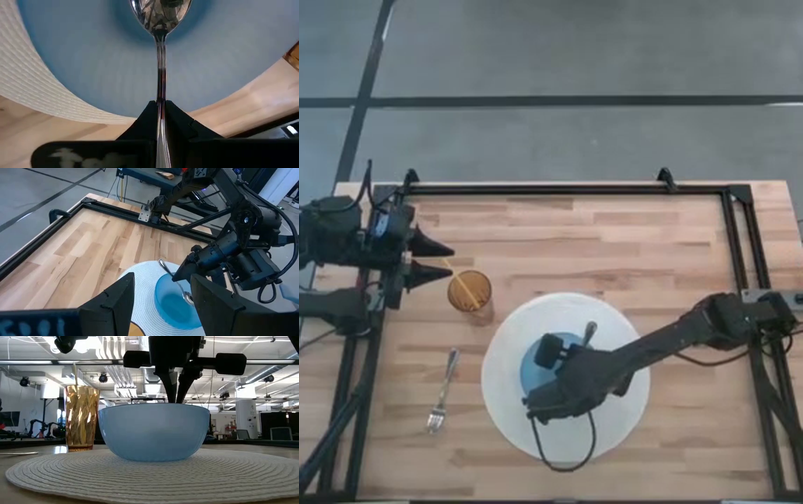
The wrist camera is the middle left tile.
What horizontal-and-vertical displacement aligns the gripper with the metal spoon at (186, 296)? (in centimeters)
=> 9.4 to the right, 21.4 down
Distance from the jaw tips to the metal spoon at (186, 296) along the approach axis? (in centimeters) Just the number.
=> 27.6
